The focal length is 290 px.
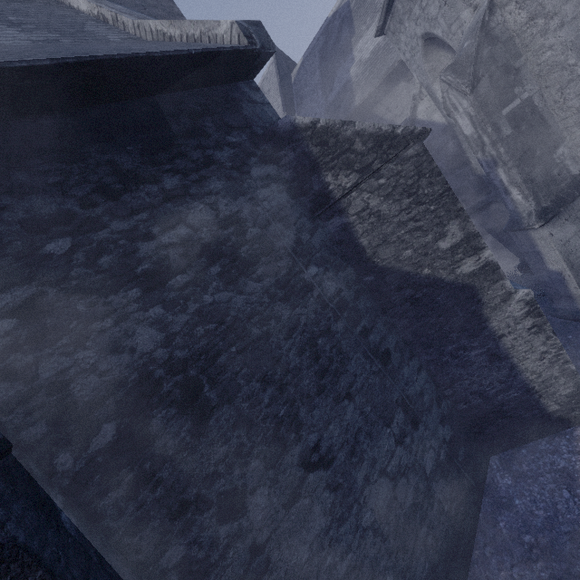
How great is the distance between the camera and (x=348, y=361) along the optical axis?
3635 millimetres

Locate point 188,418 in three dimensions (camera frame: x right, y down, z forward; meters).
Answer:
(-0.86, 1.09, 2.46)

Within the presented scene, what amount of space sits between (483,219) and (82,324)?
945 cm

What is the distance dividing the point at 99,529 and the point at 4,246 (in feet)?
6.89

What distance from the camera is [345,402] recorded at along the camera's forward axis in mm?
3424

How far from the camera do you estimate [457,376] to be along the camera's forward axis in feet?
14.5

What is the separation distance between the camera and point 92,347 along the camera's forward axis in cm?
223

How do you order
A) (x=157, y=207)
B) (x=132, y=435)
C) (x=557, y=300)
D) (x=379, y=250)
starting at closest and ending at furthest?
(x=132, y=435) → (x=157, y=207) → (x=379, y=250) → (x=557, y=300)

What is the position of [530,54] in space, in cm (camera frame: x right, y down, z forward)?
(404, -395, 487)

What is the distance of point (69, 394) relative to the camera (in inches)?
81.9

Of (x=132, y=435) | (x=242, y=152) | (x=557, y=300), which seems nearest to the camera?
(x=132, y=435)

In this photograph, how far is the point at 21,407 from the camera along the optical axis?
1.93 m

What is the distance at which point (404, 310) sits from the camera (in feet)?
14.0

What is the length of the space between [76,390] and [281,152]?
11.3 ft

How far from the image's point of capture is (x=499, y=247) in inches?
327

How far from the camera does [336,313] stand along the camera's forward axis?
12.3ft

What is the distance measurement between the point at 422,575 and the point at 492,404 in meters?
2.48

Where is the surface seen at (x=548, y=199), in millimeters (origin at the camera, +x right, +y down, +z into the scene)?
(4614, -1608, 5172)

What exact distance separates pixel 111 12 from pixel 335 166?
4.29 metres

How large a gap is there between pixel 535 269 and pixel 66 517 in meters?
7.60

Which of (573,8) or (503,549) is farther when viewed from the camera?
(573,8)

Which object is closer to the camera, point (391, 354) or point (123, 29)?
point (391, 354)
